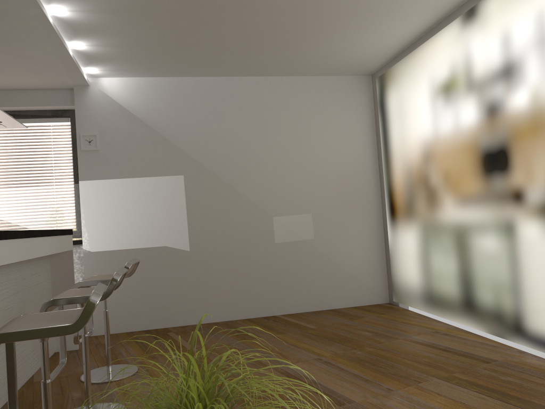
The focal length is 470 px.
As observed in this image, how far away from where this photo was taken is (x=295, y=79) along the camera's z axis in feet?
18.2

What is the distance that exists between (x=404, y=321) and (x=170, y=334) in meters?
2.35

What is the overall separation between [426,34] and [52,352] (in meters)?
4.57

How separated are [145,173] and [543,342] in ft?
13.1

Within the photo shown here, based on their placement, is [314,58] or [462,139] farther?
[314,58]

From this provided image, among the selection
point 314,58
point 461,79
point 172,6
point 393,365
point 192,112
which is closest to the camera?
point 393,365

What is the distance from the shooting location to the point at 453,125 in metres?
4.10

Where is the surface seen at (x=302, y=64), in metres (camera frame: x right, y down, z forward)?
(0.32, -1.52, 5.13)

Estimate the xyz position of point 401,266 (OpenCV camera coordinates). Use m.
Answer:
(1.43, 0.68, 5.24)

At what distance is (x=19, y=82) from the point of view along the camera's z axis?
15.8 feet

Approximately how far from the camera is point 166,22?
12.6 ft

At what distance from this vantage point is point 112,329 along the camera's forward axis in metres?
5.01

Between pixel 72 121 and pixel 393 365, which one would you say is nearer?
pixel 393 365

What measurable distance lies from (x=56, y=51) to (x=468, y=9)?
11.4 feet

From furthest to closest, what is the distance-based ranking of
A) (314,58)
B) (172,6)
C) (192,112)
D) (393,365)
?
(192,112)
(314,58)
(172,6)
(393,365)

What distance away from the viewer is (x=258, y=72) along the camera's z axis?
17.4ft

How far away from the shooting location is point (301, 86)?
18.2ft

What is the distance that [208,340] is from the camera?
443 centimetres

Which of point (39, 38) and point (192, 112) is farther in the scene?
point (192, 112)

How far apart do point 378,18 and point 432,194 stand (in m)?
1.68

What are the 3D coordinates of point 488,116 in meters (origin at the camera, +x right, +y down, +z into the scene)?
(1.67, -0.68, 3.64)

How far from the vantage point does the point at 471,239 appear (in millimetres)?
3953

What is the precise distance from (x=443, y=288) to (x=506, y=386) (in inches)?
65.7
